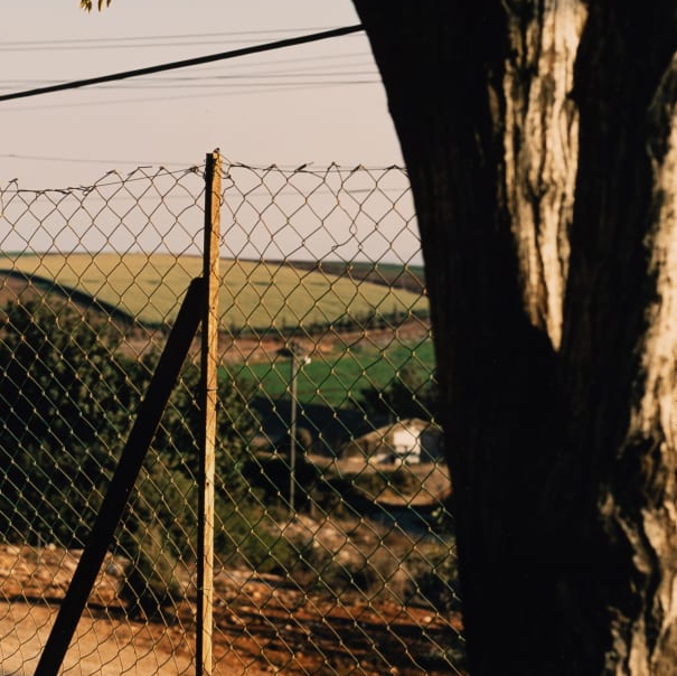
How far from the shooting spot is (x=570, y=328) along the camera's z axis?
2208 millimetres

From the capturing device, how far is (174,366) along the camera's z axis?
12.3 ft

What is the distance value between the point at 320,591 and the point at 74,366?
310cm

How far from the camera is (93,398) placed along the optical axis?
10.2 m

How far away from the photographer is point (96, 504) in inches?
388

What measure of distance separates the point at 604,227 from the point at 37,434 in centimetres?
879

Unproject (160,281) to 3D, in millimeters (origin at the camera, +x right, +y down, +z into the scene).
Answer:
(-597, -189, 4309)

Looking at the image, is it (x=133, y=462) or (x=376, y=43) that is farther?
(x=133, y=462)

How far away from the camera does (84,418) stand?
955 cm

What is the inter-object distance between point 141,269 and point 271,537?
21.3 ft

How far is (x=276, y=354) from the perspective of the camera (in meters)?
6.19

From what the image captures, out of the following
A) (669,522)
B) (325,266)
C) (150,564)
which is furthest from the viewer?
(150,564)

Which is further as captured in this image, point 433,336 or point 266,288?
point 266,288

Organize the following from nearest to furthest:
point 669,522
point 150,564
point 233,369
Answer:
point 669,522
point 233,369
point 150,564

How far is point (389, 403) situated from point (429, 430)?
10.2ft

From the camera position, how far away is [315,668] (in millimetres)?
8867

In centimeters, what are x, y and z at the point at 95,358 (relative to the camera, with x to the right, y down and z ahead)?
(-187, 16, 984)

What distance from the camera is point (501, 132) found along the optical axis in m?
2.28

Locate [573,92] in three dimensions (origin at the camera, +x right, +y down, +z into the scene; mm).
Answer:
(395, -415, 2250)

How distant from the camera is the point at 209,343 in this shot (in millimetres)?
3707

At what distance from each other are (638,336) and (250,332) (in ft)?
7.85

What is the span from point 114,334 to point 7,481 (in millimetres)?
1529
